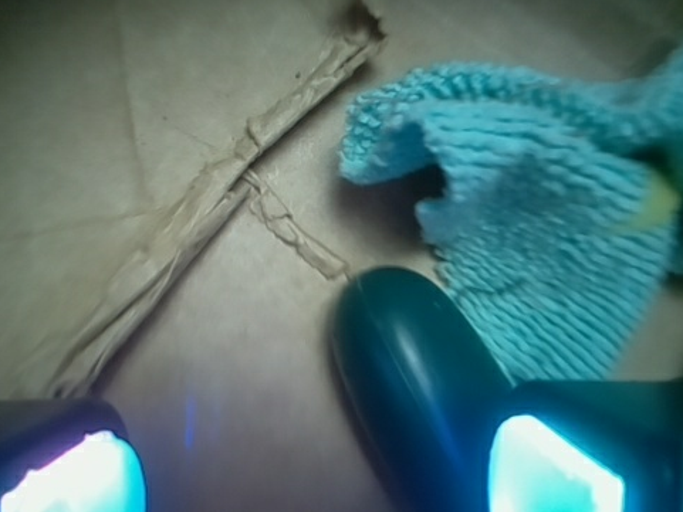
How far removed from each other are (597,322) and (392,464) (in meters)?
0.046

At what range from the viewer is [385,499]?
3.51 inches

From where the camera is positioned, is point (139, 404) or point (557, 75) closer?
point (139, 404)

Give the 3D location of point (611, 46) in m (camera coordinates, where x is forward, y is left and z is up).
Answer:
(0.104, -0.059, 0.046)

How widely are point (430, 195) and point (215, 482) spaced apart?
0.071m

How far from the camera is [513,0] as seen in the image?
104 mm

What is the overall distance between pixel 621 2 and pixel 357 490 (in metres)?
0.116

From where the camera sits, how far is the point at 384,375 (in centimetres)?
7.8

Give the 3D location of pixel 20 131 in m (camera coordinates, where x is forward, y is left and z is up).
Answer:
(0.087, 0.064, 0.026)

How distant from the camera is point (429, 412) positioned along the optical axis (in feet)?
0.248

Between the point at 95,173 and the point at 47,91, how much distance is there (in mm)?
21

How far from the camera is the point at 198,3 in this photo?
9.6cm

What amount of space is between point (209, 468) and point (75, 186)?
0.061 meters

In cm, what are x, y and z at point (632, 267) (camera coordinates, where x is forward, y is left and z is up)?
(8.4, -5.1, -0.2)

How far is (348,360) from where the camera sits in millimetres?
82

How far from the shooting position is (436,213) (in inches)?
3.14

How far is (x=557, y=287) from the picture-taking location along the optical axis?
0.089 meters

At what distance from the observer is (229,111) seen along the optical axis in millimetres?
93

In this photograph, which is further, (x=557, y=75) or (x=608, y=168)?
(x=557, y=75)

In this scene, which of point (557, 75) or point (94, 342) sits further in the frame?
point (557, 75)

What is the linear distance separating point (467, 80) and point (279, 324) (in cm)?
5.4
